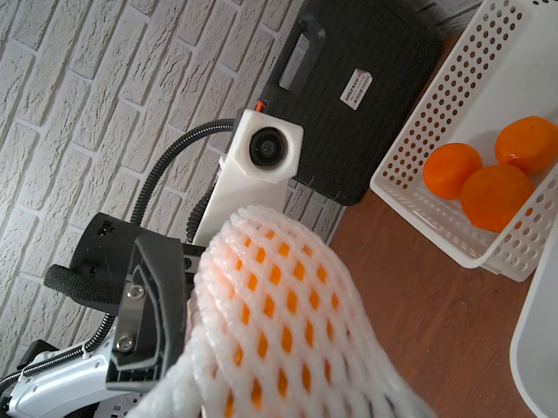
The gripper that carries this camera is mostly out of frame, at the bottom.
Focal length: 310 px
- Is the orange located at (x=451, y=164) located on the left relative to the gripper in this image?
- no
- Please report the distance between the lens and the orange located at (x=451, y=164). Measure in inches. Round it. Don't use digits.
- sixteen inches
